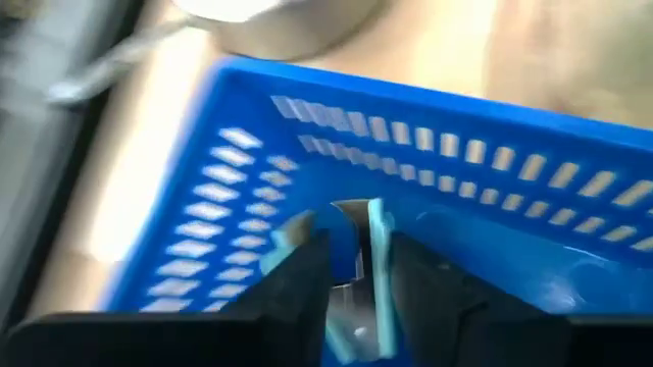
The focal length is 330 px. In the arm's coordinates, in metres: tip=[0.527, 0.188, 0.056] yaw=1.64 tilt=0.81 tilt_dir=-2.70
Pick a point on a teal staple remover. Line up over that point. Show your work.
Teal staple remover: at (377, 267)
Spot straight below the gripper: (362, 246)
Gap right in the picture ~ 0.005 m
Gap up in the picture ~ -0.007 m
Picture right, in the arm's axes = (cos(yaw), sin(yaw)) = (cos(1.64), sin(1.64)) = (-0.069, 0.998)
Picture up, in the arm's axes = (-sin(yaw), cos(yaw)) = (-0.998, -0.069)
Move = gap right * picture right + gap up * picture up = 0.005 * (-0.069, 0.998) + (-0.007) * (-0.998, -0.069) = (0.007, 0.005) m
Target = tip + move = (0.527, 0.188) + (0.007, 0.005) = (0.534, 0.193) m
Distance to move = sqrt(0.007**2 + 0.005**2) = 0.009 m
Lined up to begin with (within 0.02 m)? 0.009 < 0.02, so yes
